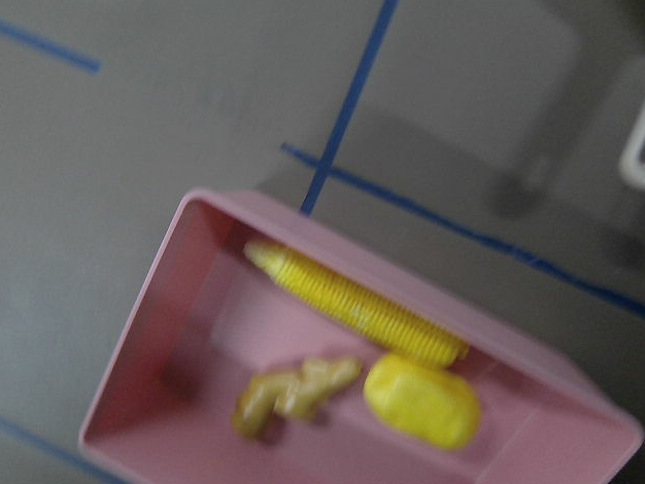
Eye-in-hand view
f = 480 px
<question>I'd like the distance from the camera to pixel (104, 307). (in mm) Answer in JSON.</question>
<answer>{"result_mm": 453}</answer>
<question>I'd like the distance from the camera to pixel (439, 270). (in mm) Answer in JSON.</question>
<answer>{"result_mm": 388}</answer>
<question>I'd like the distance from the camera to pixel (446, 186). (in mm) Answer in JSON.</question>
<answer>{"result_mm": 373}</answer>
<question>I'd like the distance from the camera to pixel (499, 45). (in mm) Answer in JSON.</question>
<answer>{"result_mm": 344}</answer>
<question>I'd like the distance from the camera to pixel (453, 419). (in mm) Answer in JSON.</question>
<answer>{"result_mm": 359}</answer>
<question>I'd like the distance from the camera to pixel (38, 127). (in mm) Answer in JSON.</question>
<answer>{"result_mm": 422}</answer>
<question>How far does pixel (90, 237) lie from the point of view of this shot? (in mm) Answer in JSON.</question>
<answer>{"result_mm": 438}</answer>
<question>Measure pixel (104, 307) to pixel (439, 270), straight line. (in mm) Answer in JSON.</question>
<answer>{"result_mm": 310}</answer>
